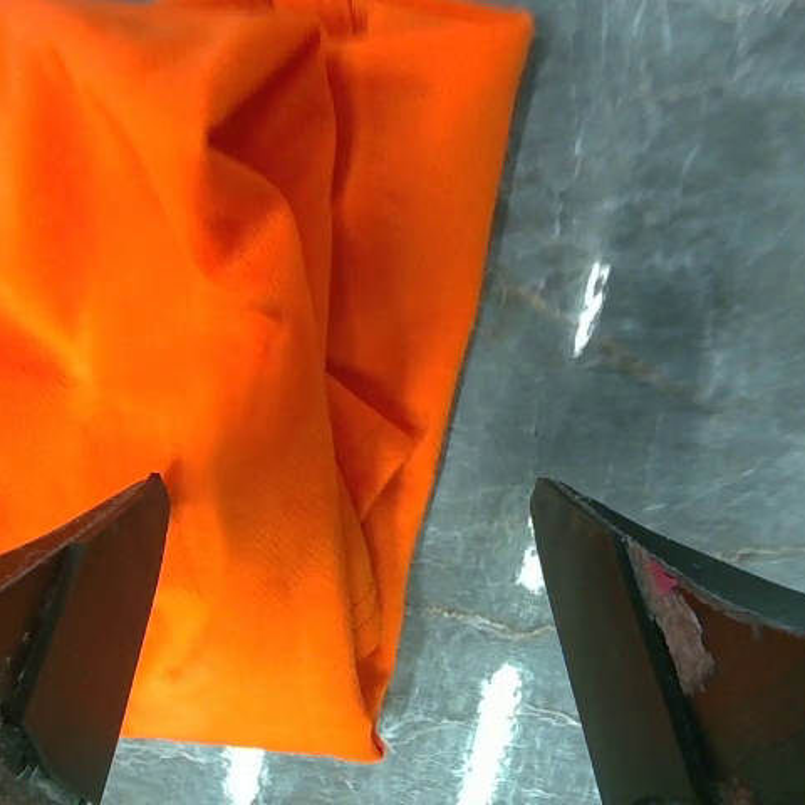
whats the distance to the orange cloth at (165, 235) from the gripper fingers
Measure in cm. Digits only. 6.8
